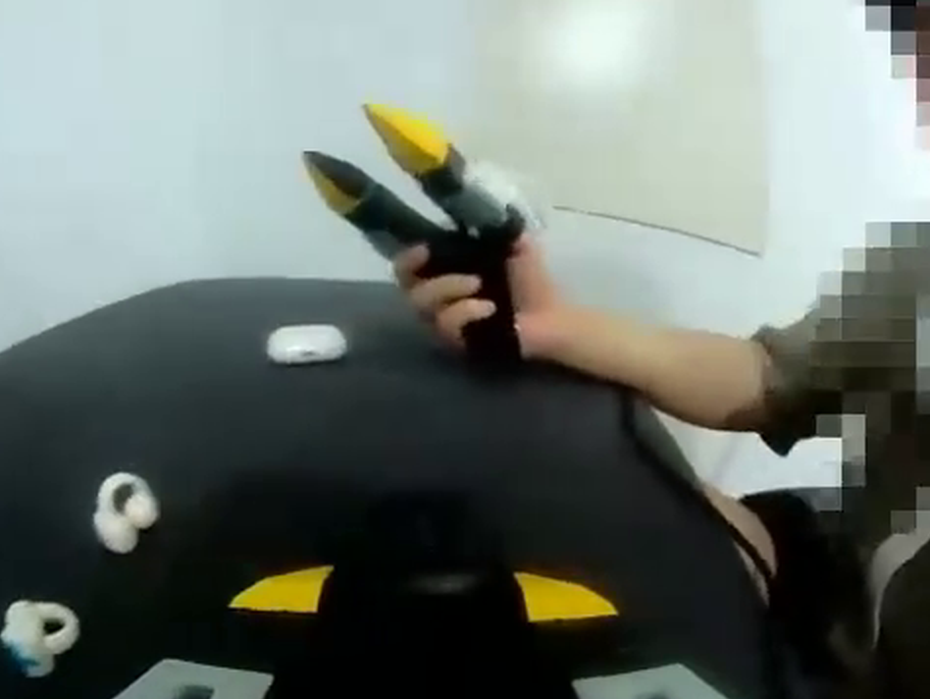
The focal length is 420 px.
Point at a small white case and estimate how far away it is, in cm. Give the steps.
Location: (309, 348)
Opposite edges: (265, 344), (348, 344)
Size in the image = 348 - 265 = 83 px
Actual size ≈ 6.3 cm
Depth = focal length * actual size / size in the image = 420 * 6.3 / 83 = 31.9 cm
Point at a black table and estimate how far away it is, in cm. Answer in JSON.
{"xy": [430, 432], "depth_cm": 21.5}
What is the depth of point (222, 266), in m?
0.700
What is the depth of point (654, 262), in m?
0.617
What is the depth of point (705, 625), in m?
0.097
